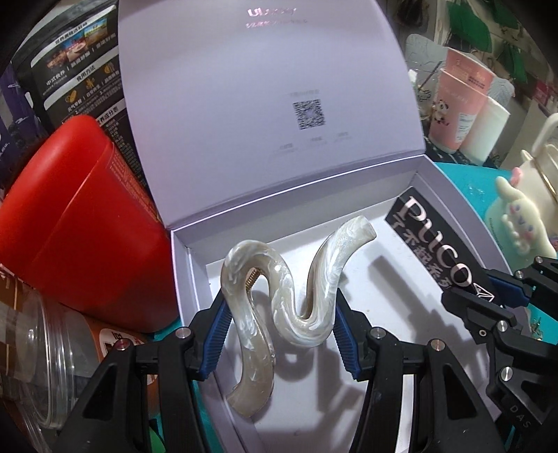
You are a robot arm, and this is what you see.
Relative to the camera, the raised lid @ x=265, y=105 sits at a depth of 112 mm.
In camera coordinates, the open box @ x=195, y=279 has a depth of 136 mm.
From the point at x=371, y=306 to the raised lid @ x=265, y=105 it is 157 mm.
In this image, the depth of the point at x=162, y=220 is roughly 123 mm.
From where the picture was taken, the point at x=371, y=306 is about 144 mm away.
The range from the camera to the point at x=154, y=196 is 116 mm.
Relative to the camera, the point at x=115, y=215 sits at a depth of 84 mm.
